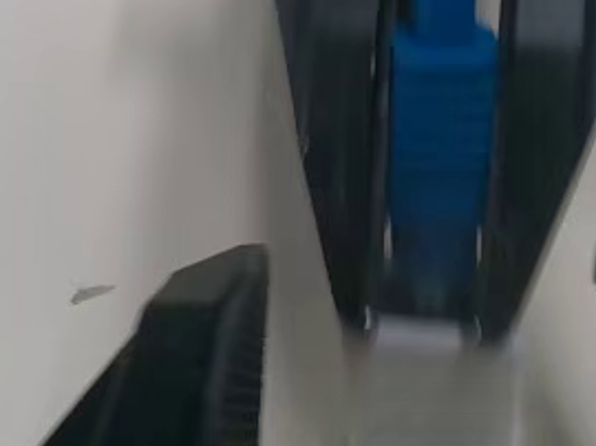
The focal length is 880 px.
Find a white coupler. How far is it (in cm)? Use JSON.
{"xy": [433, 436], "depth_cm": 10.2}
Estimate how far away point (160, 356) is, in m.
0.081
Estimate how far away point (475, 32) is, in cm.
8.8
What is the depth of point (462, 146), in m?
0.088
